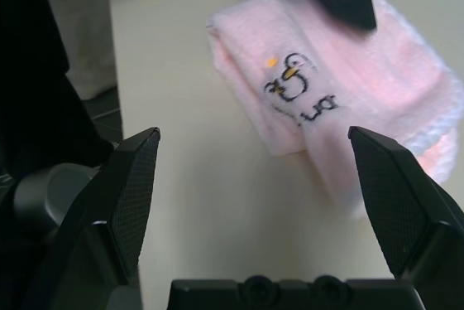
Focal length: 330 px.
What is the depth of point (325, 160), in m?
0.208
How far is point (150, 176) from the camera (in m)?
0.113
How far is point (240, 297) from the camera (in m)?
0.061
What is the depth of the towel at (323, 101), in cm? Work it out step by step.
True size ≈ 14.2 cm
Opposite edges: (263, 140), (422, 38)
Size in pixels = sqrt((422 - 263)^2 + (140 - 38)^2) = 189 px
Distance from the camera = focal length * true size / size in pixels = 330 * 14.2 / 189 = 24.8 cm
